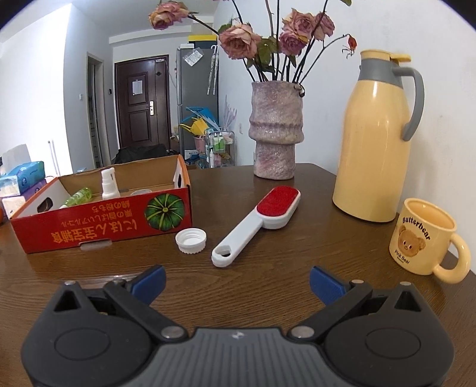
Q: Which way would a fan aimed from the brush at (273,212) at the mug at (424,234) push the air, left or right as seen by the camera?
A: Right
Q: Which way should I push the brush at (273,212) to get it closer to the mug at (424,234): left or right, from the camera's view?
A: Right
